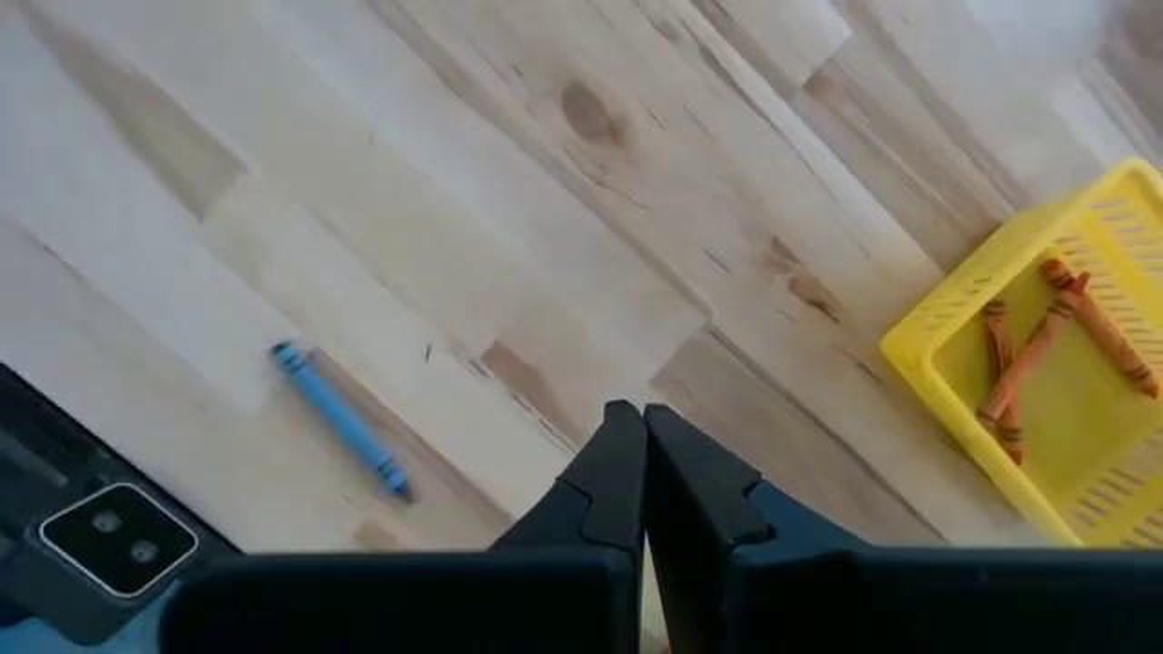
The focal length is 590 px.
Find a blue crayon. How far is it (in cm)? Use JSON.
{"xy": [338, 422], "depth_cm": 26.3}
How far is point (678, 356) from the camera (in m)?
0.270
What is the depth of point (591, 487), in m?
0.072
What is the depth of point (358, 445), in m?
0.265
